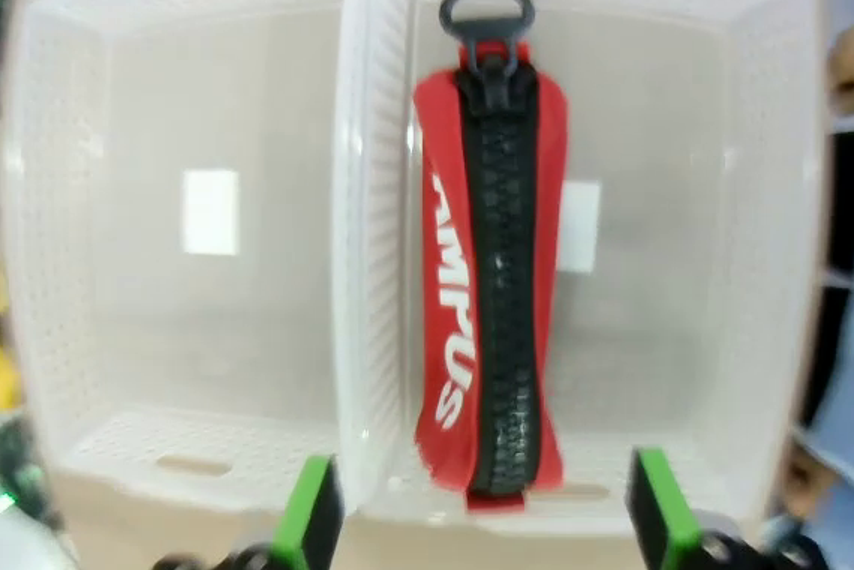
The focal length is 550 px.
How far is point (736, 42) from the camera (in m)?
0.259
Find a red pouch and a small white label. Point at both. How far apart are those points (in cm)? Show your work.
Red pouch: at (492, 116), depth ~ 19.8 cm
Small white label: at (582, 194), depth ~ 29.4 cm
Offset in the image plane ~ 5.3 cm
Depth offset = 29.4 - 19.8 = 9.6 cm
Total distance = sqrt(offset in the image plane**2 + depth offset**2) = sqrt(5.3**2 + 9.6**2) = 11.0 cm
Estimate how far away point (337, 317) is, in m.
0.235
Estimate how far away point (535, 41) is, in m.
0.274
